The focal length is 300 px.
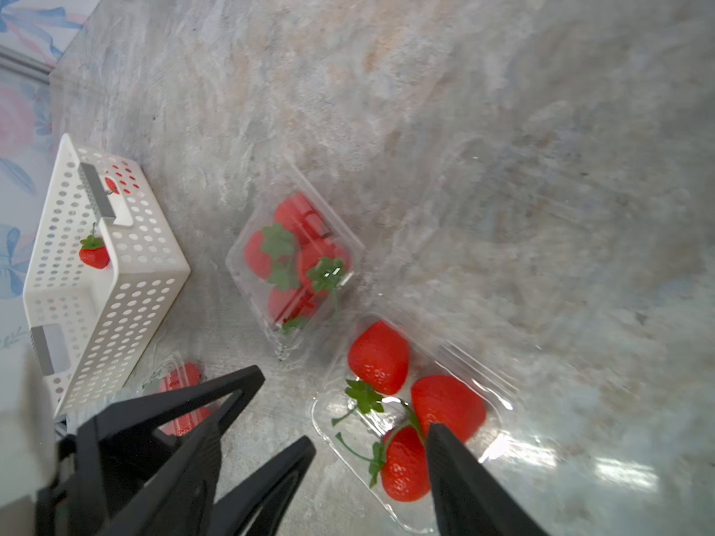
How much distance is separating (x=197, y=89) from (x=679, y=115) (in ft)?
1.299

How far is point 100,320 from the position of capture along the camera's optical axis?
28.6 centimetres

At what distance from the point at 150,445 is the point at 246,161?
0.778ft

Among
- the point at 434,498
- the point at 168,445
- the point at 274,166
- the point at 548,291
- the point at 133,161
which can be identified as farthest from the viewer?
the point at 133,161

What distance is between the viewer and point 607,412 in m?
0.170

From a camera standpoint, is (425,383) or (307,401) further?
(307,401)

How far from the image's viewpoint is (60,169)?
13.38 inches

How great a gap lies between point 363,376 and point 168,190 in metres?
0.332

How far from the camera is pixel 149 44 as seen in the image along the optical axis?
0.377 m

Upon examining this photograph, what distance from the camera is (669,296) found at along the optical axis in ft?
0.521

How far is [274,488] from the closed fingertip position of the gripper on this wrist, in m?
0.063

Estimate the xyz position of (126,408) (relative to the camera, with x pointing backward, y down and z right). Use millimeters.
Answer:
(-140, 66, -116)

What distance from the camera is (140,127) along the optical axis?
39.0cm

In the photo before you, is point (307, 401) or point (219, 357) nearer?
point (307, 401)

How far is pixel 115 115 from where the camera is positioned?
429 mm

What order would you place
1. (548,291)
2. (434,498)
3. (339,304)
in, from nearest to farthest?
(434,498) → (548,291) → (339,304)

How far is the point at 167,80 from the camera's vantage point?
357 millimetres

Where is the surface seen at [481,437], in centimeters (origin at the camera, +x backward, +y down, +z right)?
(-19.7, 9.9, 7.7)

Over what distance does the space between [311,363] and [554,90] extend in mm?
240

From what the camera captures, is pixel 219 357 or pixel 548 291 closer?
pixel 548 291

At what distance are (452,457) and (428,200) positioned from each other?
16.0 centimetres

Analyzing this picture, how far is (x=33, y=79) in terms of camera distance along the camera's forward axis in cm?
58.2

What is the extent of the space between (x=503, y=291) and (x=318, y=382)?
0.521 feet

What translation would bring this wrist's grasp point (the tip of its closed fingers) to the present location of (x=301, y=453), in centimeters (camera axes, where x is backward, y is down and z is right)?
(-4.5, 3.1, -1.8)

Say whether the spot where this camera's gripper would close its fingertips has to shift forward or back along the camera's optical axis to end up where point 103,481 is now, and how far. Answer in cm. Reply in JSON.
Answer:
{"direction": "forward", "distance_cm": 2.2}

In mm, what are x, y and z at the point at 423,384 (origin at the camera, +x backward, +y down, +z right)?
(-186, 65, 39)

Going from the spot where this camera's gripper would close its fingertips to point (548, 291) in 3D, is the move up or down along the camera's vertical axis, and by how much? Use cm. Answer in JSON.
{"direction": "up", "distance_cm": 3.8}
